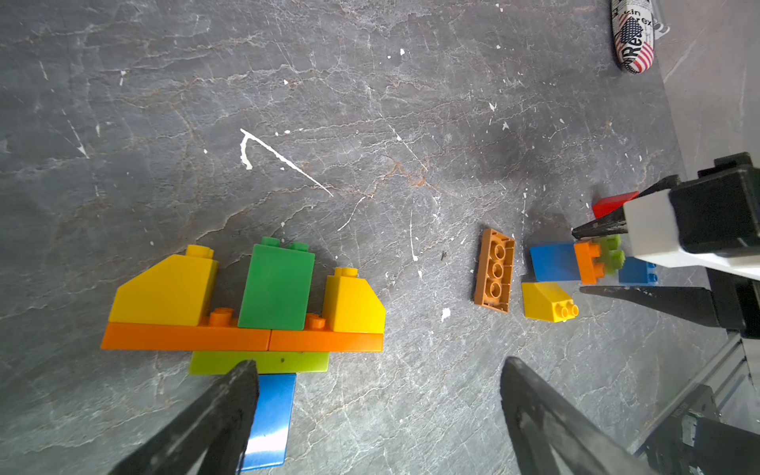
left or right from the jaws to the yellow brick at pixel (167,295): left
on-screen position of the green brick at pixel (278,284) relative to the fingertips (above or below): above
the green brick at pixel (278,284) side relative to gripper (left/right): left
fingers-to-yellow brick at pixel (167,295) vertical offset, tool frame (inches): 0.4 up
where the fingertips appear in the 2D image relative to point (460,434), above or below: above
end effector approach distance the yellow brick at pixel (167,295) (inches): 1.1
